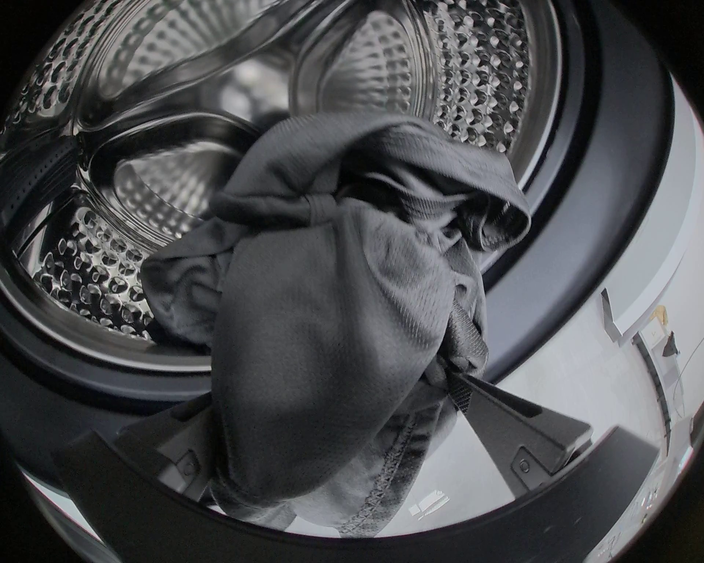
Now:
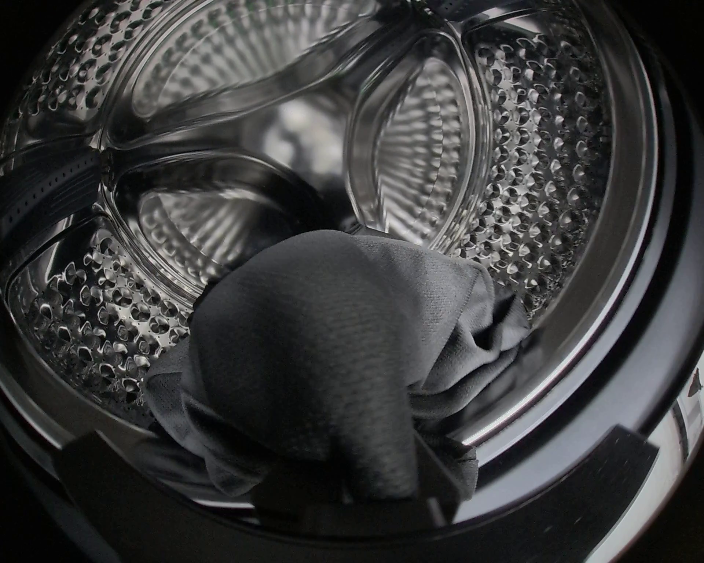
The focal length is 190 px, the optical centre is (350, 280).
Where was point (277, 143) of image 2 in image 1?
[233, 100]
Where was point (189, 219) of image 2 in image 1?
[161, 178]
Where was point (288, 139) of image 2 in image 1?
[242, 95]
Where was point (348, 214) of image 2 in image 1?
hidden
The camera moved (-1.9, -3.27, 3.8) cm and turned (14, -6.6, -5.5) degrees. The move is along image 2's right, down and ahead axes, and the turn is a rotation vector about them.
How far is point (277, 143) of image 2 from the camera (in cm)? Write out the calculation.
Match in image 1: (233, 100)
Lens distortion: too large to triangulate
Depth by eye ~ 14.1 cm
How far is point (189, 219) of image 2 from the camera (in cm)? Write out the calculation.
Match in image 1: (161, 178)
Lens distortion: too large to triangulate
Depth by eye ~ 16.4 cm
